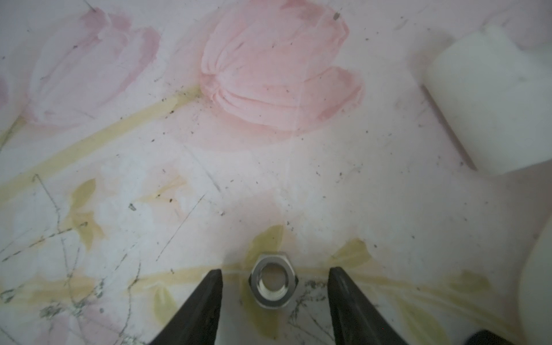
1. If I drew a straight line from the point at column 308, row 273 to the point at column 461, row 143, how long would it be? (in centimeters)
10.5 centimeters
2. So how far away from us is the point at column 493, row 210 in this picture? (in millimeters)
102 millimeters
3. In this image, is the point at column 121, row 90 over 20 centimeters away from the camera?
no
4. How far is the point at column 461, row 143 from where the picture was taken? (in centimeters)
10.5 centimeters
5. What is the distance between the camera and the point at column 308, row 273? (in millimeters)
99 millimeters
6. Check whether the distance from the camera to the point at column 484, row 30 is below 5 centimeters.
no
